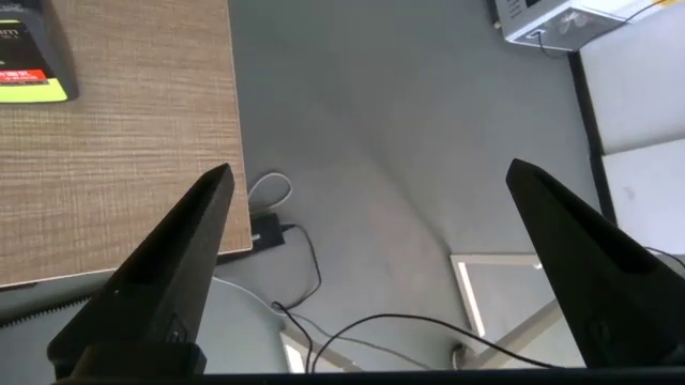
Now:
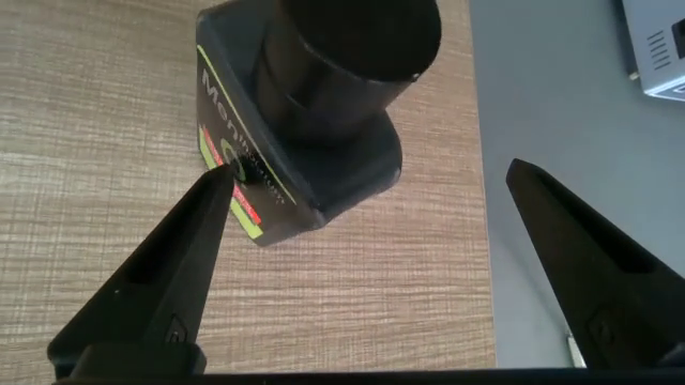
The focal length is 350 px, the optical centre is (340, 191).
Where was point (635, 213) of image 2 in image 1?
[502, 145]
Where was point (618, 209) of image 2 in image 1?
[488, 142]
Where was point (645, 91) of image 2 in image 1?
[506, 38]
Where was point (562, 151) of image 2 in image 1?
[438, 94]
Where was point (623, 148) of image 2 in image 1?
[491, 89]
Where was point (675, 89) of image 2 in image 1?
[527, 35]
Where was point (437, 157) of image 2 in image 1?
[184, 49]
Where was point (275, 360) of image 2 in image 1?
[21, 206]
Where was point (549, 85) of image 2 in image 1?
[424, 33]
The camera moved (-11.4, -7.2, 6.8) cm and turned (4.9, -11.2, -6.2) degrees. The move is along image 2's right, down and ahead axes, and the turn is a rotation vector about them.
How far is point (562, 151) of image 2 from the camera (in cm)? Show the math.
Same point in image 1: (438, 94)
Lens distortion: small
Corrected for the turn = (438, 94) rotated by (-4.9, 11.2, 6.2) degrees = (523, 135)
Disparity in x = 523 - 562 = -39 px
Pixels from centre = 523 - 340 = 183 px
Depth = (focal length * move right - pixels from centre * move ahead) / disparity = (350 * (-11.4) - 183 * 6.8) / (-39) = (-3990 - 1244.4) / (-39) = -5234.4 / (-39) = 134.2 cm
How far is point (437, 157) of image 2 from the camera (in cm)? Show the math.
Same point in image 1: (184, 49)
Lens distortion: small
Corrected for the turn = (184, 49) rotated by (-4.9, 11.2, 6.2) degrees = (277, 79)
Disparity in x = 277 - 437 = -160 px
Pixels from centre = 277 - 340 = -63 px
Depth = (focal length * move right - pixels from centre * move ahead) / disparity = (350 * (-11.4) - (-63) * 6.8) / (-160) = (-3990 - (-428.4)) / (-160) = -3561.6 / (-160) = 22.3 cm
